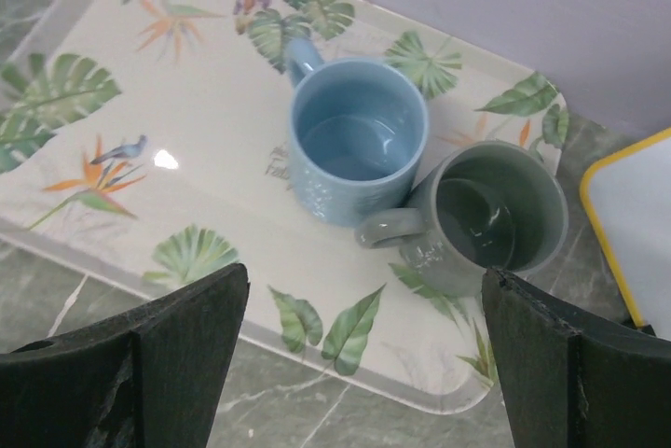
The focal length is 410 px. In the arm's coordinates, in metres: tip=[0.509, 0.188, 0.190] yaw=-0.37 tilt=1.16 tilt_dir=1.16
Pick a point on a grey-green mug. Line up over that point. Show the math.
Grey-green mug: pixel (494, 216)
Where the gripper would land: (355, 309)
Error right in the picture: about 0.115 m
Error up in the picture: about 0.077 m
Picture right, in the arm's axes = (cos(yaw), sin(yaw)) = (cos(-0.37), sin(-0.37)) = (0.932, -0.362)
Picture up, in the arm's axes = (-sin(yaw), cos(yaw)) = (0.362, 0.932)
Move = error right * picture right + error up * picture up = 0.115 * (0.932, -0.362) + 0.077 * (0.362, 0.932) = (0.135, 0.030) m
New position = tip + move = (0.509, 0.188) + (0.135, 0.030) = (0.644, 0.218) m
Distance to move = sqrt(0.135^2 + 0.030^2) = 0.138 m
Lined up already (within 0.02 m)? 0.138 >= 0.02, so no
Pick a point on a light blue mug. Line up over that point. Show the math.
Light blue mug: pixel (355, 140)
Where the gripper would land: (355, 309)
Error right in the picture: about -0.002 m
Error up in the picture: about 0.139 m
Picture right, in the arm's axes = (cos(yaw), sin(yaw)) = (cos(-0.37), sin(-0.37)) = (0.932, -0.362)
Picture up, in the arm's axes = (-sin(yaw), cos(yaw)) = (0.362, 0.932)
Move = error right * picture right + error up * picture up = -0.002 * (0.932, -0.362) + 0.139 * (0.362, 0.932) = (0.048, 0.130) m
New position = tip + move = (0.509, 0.188) + (0.048, 0.130) = (0.557, 0.318) m
Distance to move = sqrt(0.048^2 + 0.130^2) = 0.139 m
Lined up already (within 0.02 m)? 0.139 >= 0.02, so no
